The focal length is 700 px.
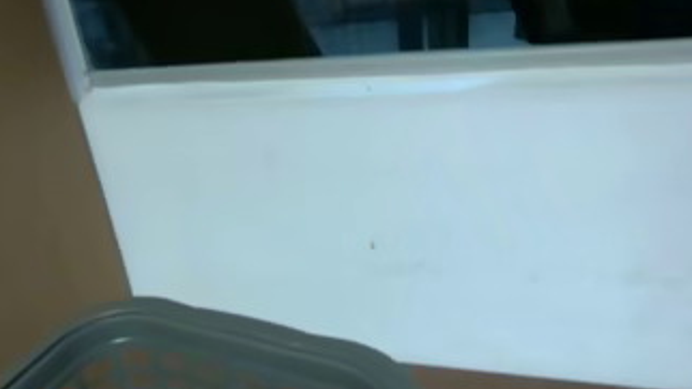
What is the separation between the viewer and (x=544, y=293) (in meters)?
0.798

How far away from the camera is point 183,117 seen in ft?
2.635

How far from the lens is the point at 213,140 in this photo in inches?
31.86

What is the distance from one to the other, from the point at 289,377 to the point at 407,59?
373 mm

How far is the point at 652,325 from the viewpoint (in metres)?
0.786

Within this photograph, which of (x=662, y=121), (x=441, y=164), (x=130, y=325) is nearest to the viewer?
(x=130, y=325)

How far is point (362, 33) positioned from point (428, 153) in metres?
0.144

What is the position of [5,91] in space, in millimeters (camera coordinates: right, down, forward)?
(-364, -111, 706)

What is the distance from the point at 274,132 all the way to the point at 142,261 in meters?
0.286

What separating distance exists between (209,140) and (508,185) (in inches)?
13.16

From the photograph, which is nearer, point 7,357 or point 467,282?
point 7,357

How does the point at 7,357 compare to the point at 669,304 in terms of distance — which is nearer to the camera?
the point at 7,357

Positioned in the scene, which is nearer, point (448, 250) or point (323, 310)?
point (448, 250)

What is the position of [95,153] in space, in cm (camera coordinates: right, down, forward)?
(-31.9, -5.3, 85.7)

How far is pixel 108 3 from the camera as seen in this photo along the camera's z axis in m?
0.798

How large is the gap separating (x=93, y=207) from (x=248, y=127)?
0.781 feet

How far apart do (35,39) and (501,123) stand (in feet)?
1.673

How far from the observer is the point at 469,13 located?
715 millimetres

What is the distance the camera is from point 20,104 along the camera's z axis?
72.8 centimetres

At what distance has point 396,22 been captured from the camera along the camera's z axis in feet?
2.405

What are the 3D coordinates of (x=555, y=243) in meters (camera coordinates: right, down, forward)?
(0.214, 0.053, 0.767)

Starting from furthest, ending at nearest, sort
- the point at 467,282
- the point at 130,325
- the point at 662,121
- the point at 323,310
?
the point at 323,310 → the point at 467,282 → the point at 662,121 → the point at 130,325

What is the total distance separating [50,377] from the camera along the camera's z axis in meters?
0.518
